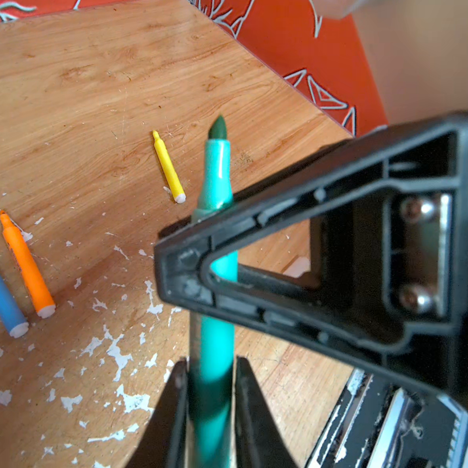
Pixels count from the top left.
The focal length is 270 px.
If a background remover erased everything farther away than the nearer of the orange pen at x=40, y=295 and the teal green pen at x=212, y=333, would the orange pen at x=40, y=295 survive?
No.
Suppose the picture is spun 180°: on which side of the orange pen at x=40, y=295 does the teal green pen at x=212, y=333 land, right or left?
Left.
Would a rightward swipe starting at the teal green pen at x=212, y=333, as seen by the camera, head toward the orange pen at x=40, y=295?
No.
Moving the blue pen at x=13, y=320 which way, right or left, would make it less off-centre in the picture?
Right.
